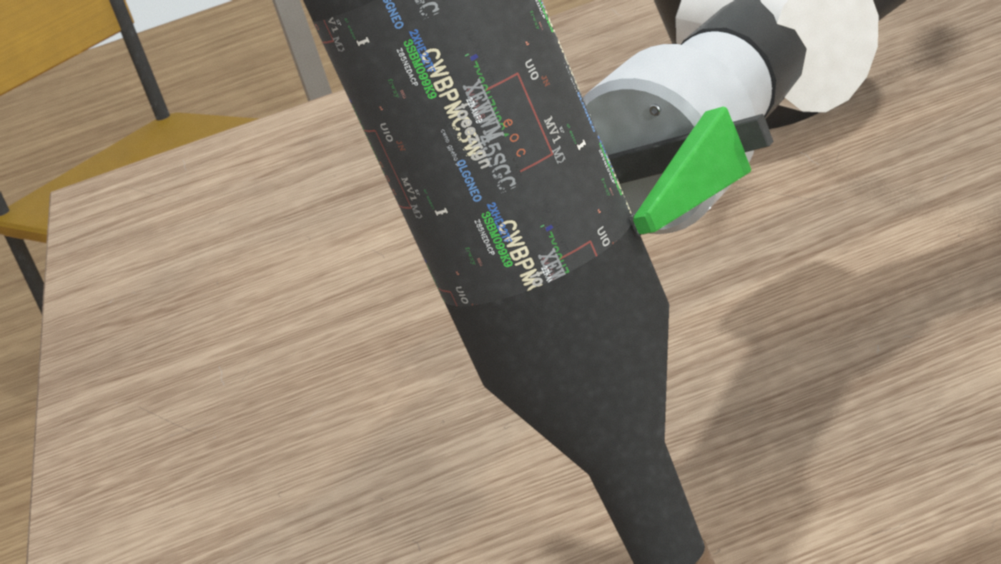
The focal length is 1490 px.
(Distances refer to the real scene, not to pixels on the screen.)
### Q: distance between point (502, 51) and point (653, 509)?
approx. 18.4 centimeters

### How far away does point (502, 51) sit from the point where this was shot?
approx. 49.4 centimeters

### Point (671, 342) — depth?
approx. 77.0 centimeters

### Guess how far point (884, 39) is from the lens.
approx. 104.1 centimeters

### dist point (819, 436) to point (718, 475)?
approx. 4.9 centimeters

